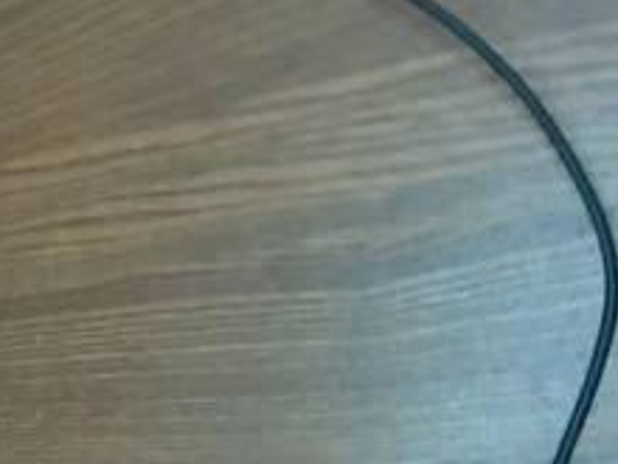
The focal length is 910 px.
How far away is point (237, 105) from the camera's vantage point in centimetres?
42.1

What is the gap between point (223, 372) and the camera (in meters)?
0.401

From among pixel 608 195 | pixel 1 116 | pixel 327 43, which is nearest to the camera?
pixel 608 195

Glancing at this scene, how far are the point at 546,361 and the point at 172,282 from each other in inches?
6.33

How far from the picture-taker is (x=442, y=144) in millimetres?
387

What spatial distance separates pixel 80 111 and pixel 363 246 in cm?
16.3

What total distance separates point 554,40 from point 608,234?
78 mm

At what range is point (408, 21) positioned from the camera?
401mm

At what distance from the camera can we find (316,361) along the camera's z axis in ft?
1.276

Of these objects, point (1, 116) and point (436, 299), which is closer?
point (436, 299)

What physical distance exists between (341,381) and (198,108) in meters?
0.142

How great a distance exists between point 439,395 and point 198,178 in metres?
0.143

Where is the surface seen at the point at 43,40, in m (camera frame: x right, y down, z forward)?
(-0.139, -0.101, 0.465)

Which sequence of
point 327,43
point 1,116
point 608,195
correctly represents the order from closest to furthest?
point 608,195, point 327,43, point 1,116

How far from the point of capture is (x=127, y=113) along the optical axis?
0.441m

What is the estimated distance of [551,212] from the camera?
369 millimetres

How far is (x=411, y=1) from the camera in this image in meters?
0.381

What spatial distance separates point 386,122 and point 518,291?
0.087m

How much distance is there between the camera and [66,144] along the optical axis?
450 millimetres

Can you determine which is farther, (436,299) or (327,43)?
(327,43)

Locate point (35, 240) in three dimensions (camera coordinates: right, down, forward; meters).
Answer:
(-0.139, 0.004, 0.447)

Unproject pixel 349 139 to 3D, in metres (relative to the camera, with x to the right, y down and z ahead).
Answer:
(0.015, -0.039, 0.401)
